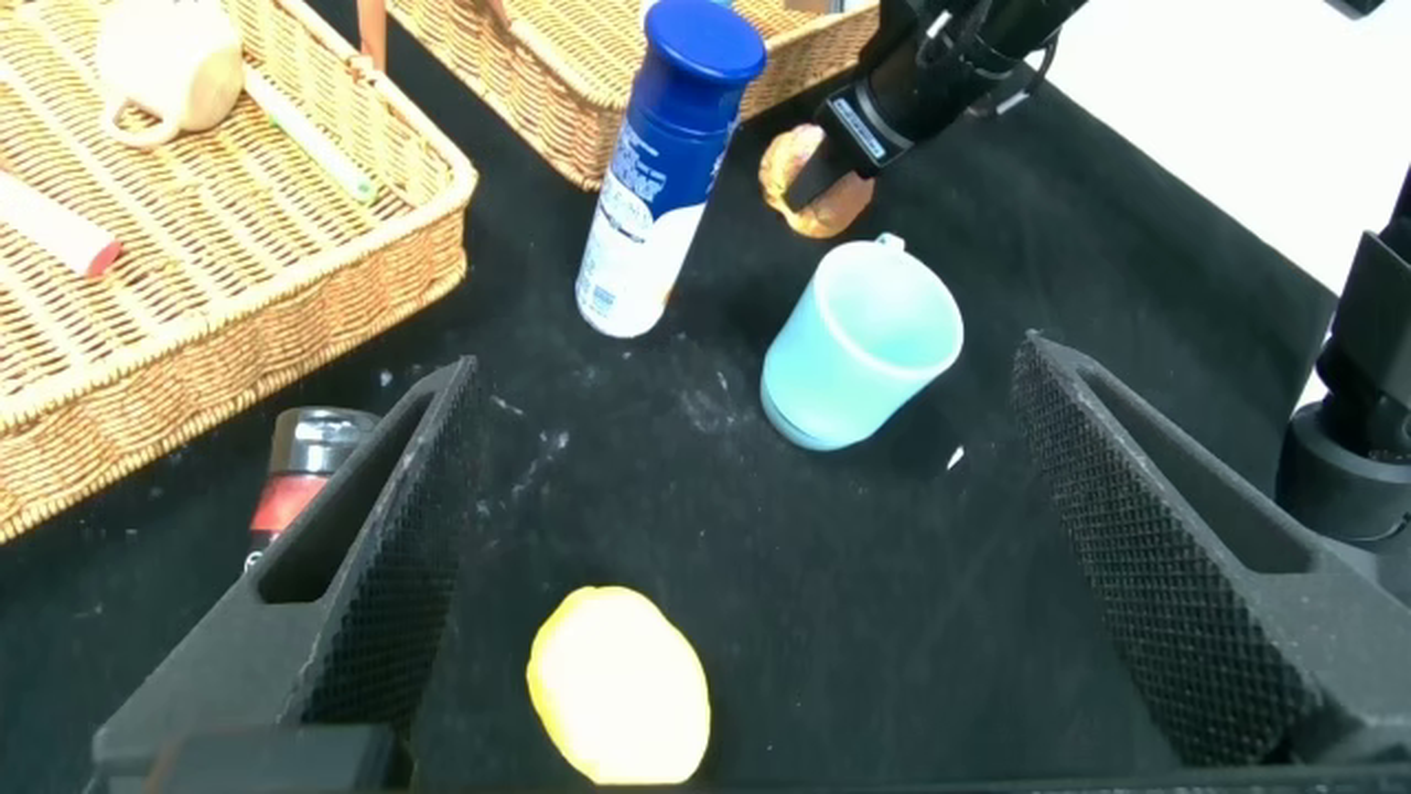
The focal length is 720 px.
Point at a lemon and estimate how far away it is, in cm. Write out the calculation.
Position in the image: (622, 684)
Opposite edges: (528, 685), (706, 685)
Size in pixels = 706 - 528 = 178 px
True size ≈ 6.6 cm
Depth = focal length × true size / size in pixels = 720 × 6.6 / 178 = 26.7 cm
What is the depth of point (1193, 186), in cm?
69.2
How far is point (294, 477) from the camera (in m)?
0.27
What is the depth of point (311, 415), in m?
0.28
